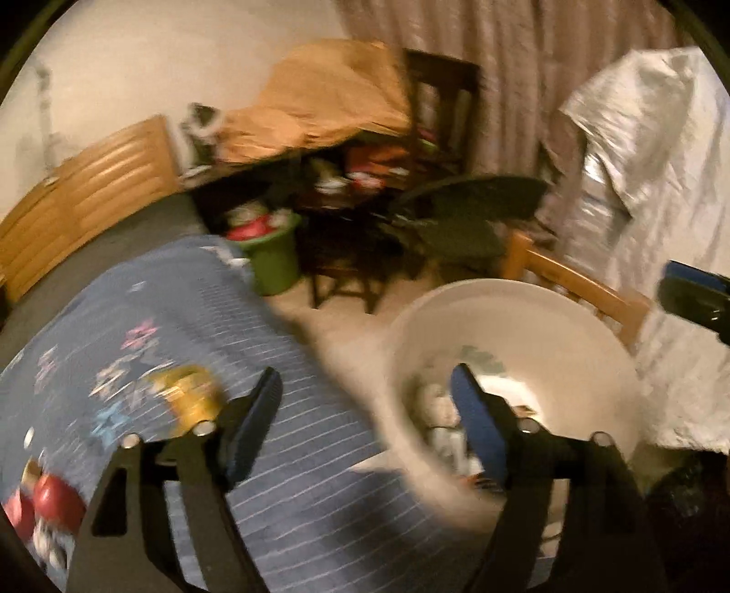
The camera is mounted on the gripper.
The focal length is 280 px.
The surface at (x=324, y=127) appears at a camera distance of 43 in.
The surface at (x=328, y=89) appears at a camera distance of 41 in.
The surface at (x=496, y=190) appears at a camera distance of 24 in.
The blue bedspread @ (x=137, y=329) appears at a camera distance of 13 in.
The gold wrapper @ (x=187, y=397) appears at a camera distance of 7 in.
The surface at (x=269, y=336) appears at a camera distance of 13 in.
